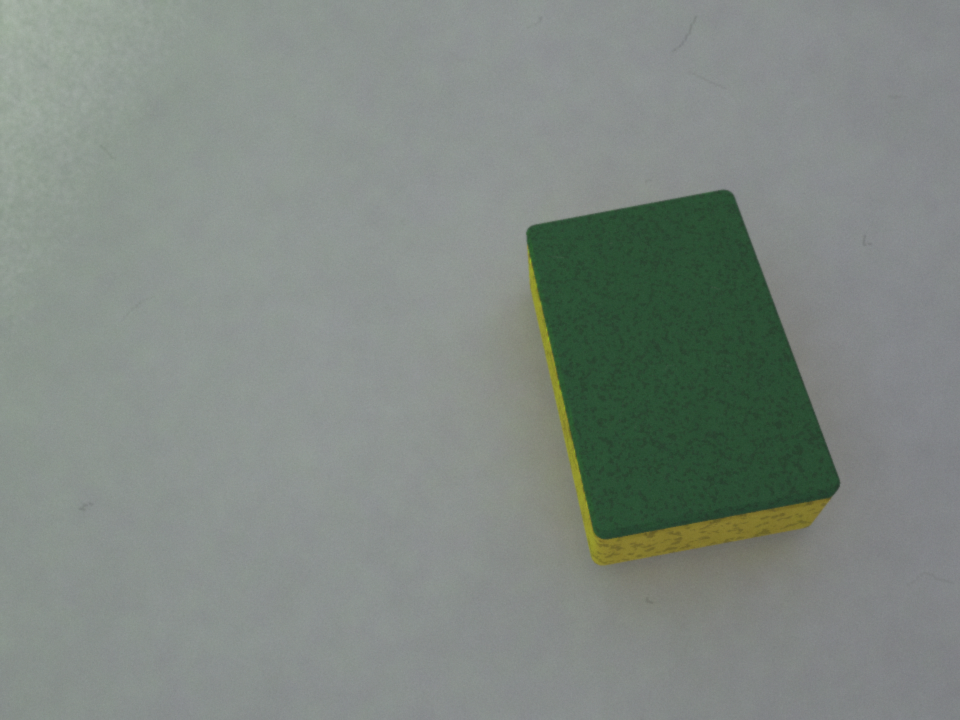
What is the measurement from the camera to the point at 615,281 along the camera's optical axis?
27.1 centimetres

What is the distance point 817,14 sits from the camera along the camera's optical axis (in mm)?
357

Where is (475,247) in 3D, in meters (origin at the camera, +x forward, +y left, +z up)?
(0.321, 0.002, 0.039)

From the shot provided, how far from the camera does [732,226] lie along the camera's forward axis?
0.907 ft

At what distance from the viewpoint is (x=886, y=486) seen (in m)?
0.27

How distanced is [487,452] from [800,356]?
0.340 ft

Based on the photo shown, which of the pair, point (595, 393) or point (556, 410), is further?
point (556, 410)

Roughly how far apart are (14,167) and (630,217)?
0.789 feet

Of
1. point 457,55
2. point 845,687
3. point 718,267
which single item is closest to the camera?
point 845,687

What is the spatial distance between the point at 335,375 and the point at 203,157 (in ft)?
0.37

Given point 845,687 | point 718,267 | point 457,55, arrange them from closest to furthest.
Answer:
point 845,687 < point 718,267 < point 457,55

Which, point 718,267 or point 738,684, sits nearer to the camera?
point 738,684

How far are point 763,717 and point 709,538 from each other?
0.05 m

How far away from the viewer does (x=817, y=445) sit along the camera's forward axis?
0.24 metres

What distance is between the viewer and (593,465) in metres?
0.24

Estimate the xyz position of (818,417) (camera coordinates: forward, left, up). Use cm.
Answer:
(28.1, -10.3, -1.8)

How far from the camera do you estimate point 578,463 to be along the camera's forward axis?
9.80 inches

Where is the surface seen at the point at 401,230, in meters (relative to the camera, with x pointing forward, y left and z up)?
(0.327, 0.028, 0.046)

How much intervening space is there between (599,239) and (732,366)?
56 millimetres

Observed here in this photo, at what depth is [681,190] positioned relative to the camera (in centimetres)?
32.5

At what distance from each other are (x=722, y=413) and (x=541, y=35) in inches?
7.43

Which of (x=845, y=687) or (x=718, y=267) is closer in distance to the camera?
(x=845, y=687)

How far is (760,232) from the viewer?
1.029 ft
